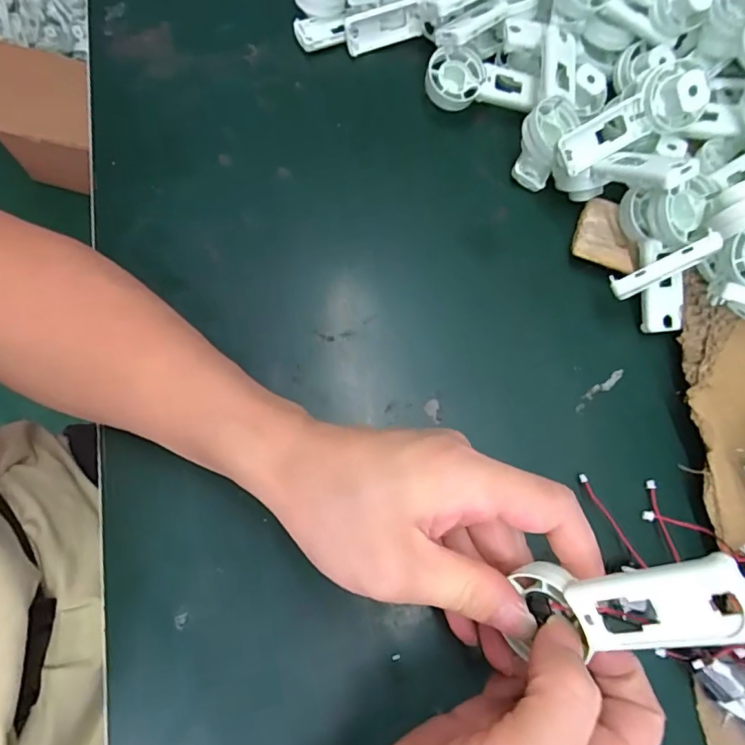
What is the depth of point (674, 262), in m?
0.29
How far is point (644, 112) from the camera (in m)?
0.29
